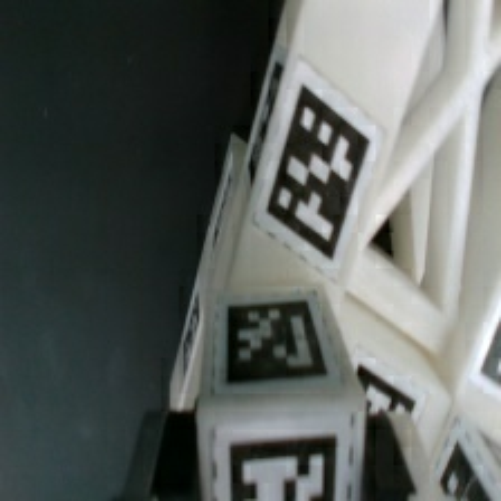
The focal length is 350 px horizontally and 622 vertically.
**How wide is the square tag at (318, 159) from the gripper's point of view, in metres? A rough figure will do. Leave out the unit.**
0.03

